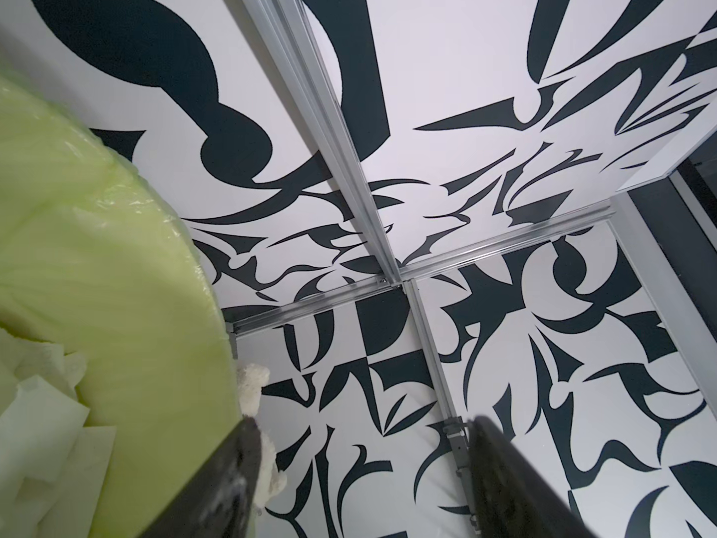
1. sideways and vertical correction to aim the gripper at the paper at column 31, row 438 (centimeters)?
Shift it 18.3 cm to the left and 8.6 cm down.
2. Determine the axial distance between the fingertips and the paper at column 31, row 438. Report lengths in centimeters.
6.0 cm in the pointing direction.
